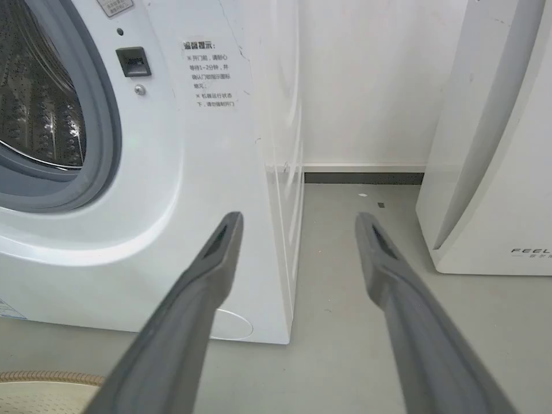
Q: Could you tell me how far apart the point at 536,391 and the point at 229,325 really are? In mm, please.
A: 507 millimeters
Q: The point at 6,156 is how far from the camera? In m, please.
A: 0.419 meters
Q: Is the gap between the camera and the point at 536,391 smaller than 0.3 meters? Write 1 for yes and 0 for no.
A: 0
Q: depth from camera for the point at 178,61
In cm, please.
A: 20.6 centimeters
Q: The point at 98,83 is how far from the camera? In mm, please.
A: 246 millimeters
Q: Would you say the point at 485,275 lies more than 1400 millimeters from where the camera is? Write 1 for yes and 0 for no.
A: 0
